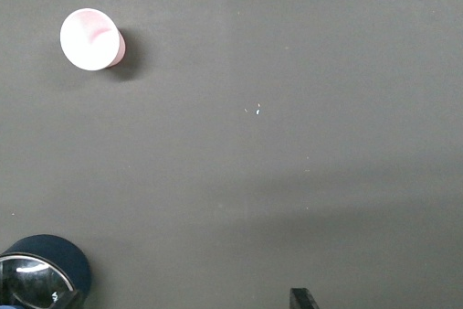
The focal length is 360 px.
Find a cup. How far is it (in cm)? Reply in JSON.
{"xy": [92, 42], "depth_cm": 52.8}
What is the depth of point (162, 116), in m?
0.562
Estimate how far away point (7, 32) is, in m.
0.531
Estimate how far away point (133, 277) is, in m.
0.634
